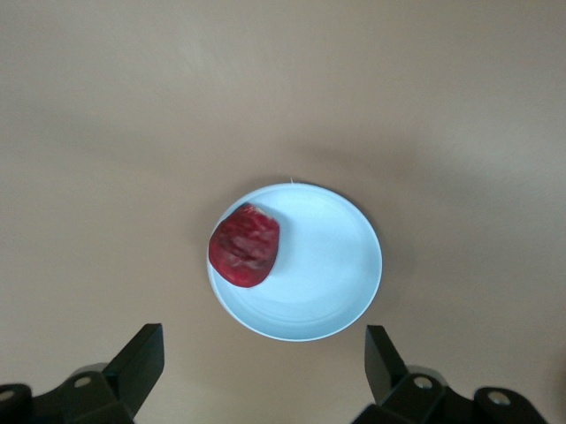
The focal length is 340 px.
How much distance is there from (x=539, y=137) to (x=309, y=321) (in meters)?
0.327

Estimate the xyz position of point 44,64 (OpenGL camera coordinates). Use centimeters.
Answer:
(-25.8, 16.1, -36.3)

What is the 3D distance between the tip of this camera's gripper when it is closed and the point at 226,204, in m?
0.251

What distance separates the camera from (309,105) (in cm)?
36.1

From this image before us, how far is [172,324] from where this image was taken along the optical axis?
0.449 m

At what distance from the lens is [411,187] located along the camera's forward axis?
0.380 meters

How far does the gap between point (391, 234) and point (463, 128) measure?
0.137 meters

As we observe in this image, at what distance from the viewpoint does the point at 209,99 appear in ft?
1.196

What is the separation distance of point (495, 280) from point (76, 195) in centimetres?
51.0

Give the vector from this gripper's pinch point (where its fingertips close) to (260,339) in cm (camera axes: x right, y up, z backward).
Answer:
(-2.3, -10.0, -28.4)

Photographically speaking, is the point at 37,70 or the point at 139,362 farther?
the point at 37,70

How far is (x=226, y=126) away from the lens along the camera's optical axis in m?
0.372

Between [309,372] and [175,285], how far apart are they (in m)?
0.212

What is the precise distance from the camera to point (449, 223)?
1.279 ft

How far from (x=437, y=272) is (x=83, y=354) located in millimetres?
482

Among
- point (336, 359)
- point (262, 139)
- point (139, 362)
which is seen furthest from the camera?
point (336, 359)

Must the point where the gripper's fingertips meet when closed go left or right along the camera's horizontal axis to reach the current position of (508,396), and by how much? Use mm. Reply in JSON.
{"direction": "right", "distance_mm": 72}

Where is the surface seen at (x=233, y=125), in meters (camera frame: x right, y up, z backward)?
(-0.057, 0.098, -0.371)

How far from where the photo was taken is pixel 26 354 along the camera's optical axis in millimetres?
476

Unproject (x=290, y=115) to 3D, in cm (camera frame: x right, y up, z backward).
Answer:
(0.5, 10.7, -36.5)

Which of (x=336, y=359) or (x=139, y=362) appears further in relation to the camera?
(x=336, y=359)

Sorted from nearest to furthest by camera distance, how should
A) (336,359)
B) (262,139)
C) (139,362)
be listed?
1. (139,362)
2. (262,139)
3. (336,359)

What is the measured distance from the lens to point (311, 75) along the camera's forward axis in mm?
352

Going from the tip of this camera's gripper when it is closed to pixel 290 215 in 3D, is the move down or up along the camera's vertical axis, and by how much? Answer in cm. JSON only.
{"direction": "up", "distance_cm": 6.3}

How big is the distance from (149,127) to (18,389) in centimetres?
32.3

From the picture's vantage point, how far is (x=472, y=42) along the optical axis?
1.100 ft

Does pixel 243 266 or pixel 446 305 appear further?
pixel 446 305
